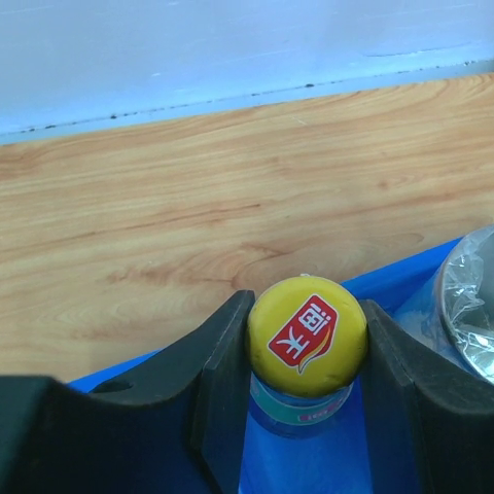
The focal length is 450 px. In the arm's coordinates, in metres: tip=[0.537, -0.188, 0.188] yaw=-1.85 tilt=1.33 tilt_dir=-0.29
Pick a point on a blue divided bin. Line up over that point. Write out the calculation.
Blue divided bin: pixel (311, 465)
Spot straight below the gripper: (306, 306)
Gap right in the picture ≈ 0.014 m
Gap up in the picture ≈ -0.046 m
Picture right, in the arm's axes = (cos(yaw), sin(yaw)) = (cos(-1.85), sin(-1.85)) = (-0.276, -0.961)
Picture up, in the arm's axes = (-sin(yaw), cos(yaw)) = (0.961, -0.276)
Move = gap right × picture right + gap up × picture up = 0.014 × (-0.276, -0.961) + (-0.046) × (0.961, -0.276) = (-0.048, -0.001) m
Target = tip + move = (0.537, -0.188) + (-0.048, -0.001) = (0.489, -0.189) m
Distance to move = √((-0.048)² + (-0.001)²) = 0.048 m
Already lined up (within 0.02 m)? 0.048 ≥ 0.02, so no
